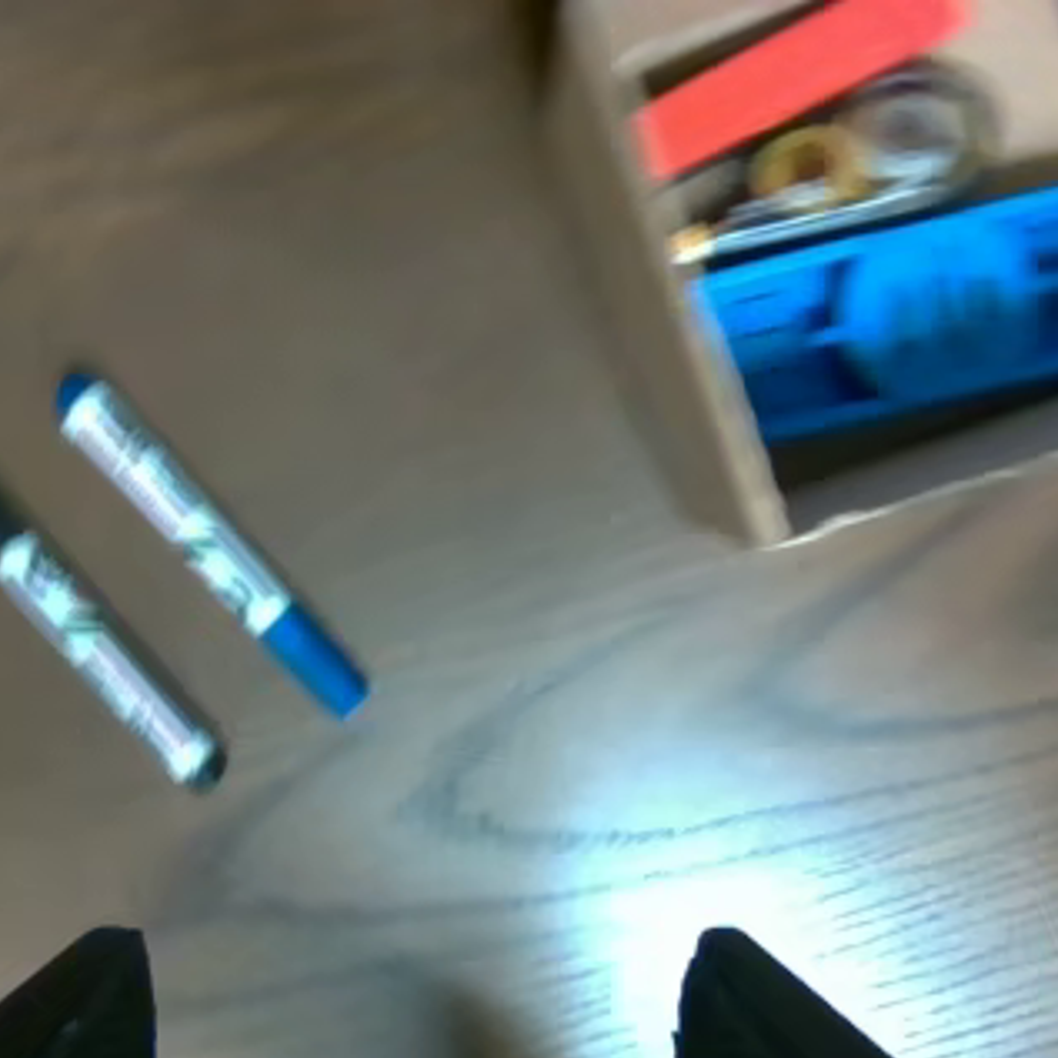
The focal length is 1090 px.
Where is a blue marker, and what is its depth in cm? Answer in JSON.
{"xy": [105, 428], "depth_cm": 34.0}
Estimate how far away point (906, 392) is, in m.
0.307
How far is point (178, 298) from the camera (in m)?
0.348
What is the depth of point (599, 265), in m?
0.338
